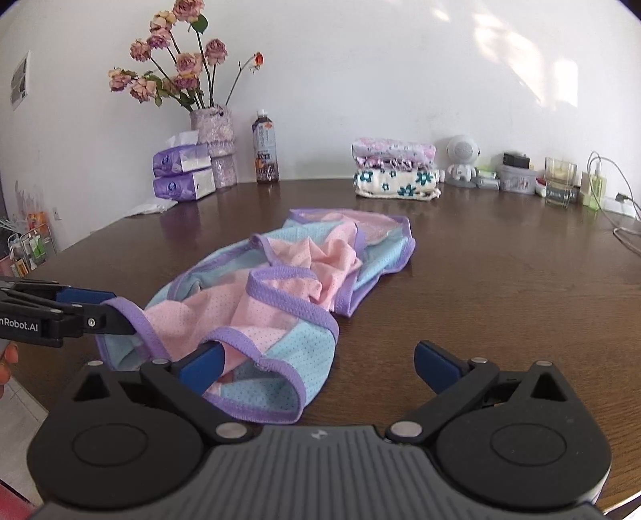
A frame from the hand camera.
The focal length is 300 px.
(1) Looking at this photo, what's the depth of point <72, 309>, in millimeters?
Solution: ~137 mm
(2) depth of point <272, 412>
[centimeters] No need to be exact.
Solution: ~15 cm
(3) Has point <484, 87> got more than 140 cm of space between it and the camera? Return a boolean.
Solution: false
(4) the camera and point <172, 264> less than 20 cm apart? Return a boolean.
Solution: false
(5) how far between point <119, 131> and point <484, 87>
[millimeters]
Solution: ~1297 mm
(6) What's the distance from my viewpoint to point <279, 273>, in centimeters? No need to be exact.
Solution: ~20 cm
